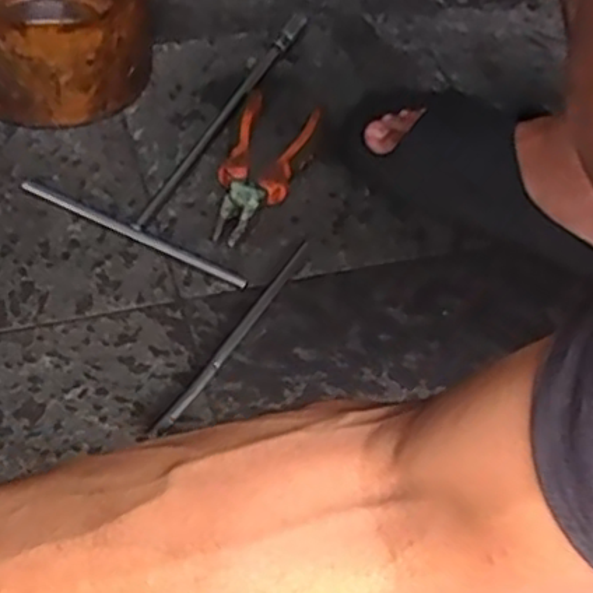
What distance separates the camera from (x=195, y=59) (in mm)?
750

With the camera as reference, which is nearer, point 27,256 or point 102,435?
point 102,435

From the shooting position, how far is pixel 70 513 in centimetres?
28.5

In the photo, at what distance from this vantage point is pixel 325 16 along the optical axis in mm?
805

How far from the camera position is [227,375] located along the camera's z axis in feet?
1.789

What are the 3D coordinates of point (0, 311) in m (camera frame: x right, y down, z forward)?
(-0.214, 0.010, 0.555)

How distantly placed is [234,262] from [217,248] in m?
0.017

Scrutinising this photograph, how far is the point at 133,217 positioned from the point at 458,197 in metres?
0.251

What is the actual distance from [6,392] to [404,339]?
284mm

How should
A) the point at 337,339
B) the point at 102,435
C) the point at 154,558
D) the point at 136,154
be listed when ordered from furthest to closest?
the point at 136,154 > the point at 337,339 > the point at 102,435 > the point at 154,558

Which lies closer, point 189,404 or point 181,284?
point 189,404

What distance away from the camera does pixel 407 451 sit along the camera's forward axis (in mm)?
249

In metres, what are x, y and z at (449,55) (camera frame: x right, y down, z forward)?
(0.132, -0.210, 0.797)

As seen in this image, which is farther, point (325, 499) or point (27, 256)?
point (27, 256)

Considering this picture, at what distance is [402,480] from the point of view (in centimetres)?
25.3

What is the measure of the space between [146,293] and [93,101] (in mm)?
184

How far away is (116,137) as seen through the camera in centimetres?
67.9

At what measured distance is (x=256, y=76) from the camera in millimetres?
734

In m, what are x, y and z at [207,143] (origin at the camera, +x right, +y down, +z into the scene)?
(-0.076, -0.122, 0.681)

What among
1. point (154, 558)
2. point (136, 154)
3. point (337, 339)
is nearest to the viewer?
point (154, 558)

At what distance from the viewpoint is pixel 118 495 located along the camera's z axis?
0.937ft

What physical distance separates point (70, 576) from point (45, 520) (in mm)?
28

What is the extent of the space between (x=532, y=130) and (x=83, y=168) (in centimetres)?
33.9
